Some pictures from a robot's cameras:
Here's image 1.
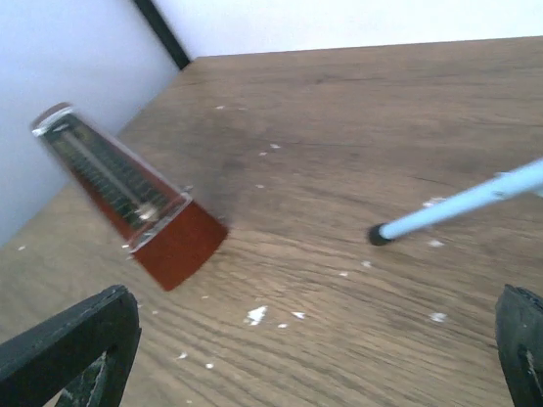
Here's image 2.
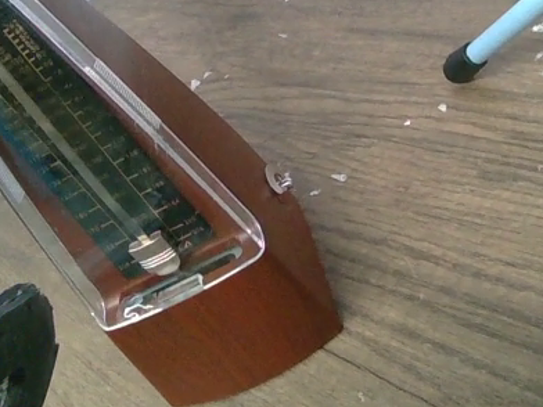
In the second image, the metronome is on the left.
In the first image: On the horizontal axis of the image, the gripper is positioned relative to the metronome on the right.
